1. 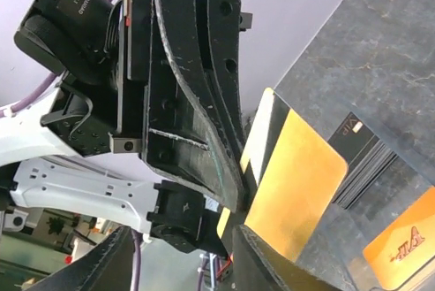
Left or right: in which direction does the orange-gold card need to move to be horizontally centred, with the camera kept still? left
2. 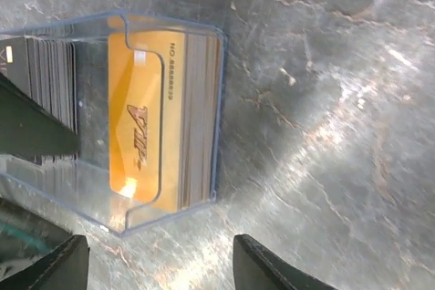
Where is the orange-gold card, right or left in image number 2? left
